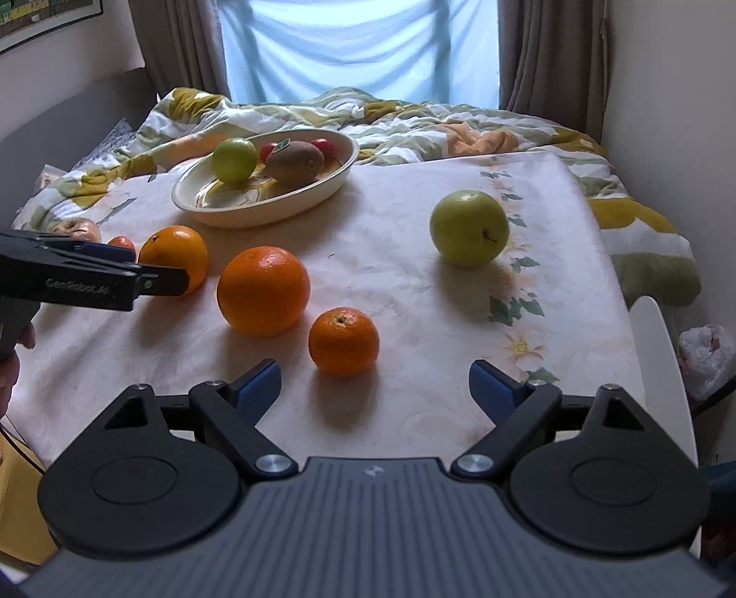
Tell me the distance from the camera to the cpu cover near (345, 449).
This photo doesn't show any cpu cover.
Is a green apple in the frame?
Yep
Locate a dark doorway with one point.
This photo doesn't show any dark doorway.
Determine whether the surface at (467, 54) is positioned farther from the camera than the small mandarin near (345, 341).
Yep
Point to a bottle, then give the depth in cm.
I can't see the bottle here.
